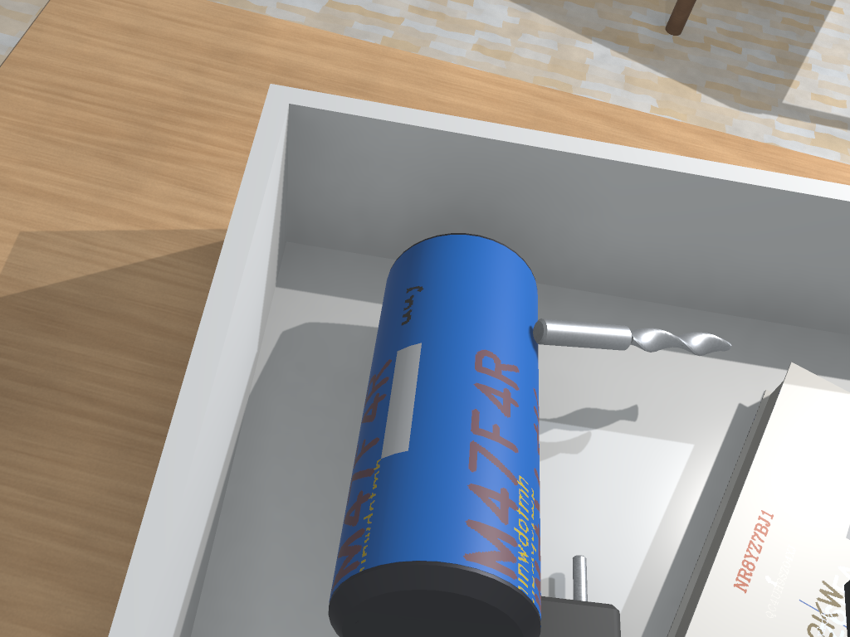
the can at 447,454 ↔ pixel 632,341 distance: 9.1 centimeters
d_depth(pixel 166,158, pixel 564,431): 4.9 centimeters
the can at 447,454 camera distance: 23.1 centimeters
